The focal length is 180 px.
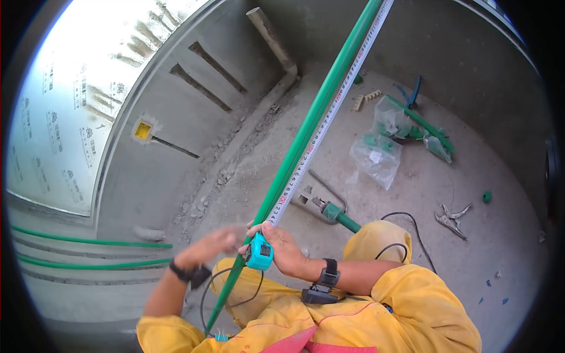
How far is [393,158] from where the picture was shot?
58.4cm

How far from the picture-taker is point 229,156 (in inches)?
41.61

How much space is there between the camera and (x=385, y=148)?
2.014 feet

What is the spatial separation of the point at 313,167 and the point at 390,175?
0.335 metres

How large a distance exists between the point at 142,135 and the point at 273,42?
0.836m

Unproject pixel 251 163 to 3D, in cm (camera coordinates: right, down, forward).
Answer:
(-15.8, -9.8, 92.7)

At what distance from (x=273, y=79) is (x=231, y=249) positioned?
110.3 centimetres

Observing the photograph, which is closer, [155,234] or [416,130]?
[416,130]

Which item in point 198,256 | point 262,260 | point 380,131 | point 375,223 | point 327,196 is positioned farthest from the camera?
point 327,196

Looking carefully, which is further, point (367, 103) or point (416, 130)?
point (367, 103)

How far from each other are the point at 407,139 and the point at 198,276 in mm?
869

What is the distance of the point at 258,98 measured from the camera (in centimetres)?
108.6

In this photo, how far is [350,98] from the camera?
784 millimetres

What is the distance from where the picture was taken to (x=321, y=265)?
0.994 ft

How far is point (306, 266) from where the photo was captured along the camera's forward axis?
29.9 centimetres

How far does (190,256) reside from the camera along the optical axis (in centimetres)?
32.4

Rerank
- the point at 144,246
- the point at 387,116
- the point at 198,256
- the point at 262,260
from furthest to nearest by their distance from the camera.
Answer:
the point at 144,246, the point at 387,116, the point at 198,256, the point at 262,260

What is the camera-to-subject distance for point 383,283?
0.830 ft

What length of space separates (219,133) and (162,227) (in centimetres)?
81.0

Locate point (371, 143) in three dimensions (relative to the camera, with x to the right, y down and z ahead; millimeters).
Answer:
(348, -154, 638)

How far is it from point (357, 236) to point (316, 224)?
344mm

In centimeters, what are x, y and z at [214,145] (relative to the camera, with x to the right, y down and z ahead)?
(-43.7, -23.7, 110.2)

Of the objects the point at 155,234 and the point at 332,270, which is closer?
the point at 332,270
